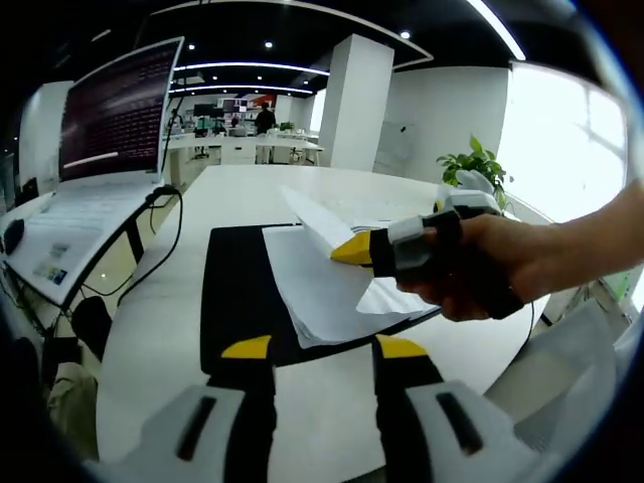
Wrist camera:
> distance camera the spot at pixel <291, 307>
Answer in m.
About 0.268 metres
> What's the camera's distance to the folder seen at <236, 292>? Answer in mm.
About 275 millimetres
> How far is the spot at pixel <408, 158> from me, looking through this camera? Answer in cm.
About 303.1 centimetres
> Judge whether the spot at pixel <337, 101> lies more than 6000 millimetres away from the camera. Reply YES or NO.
NO
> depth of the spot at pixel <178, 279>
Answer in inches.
About 10.6 inches
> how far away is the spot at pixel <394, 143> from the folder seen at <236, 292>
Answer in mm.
About 3623 millimetres
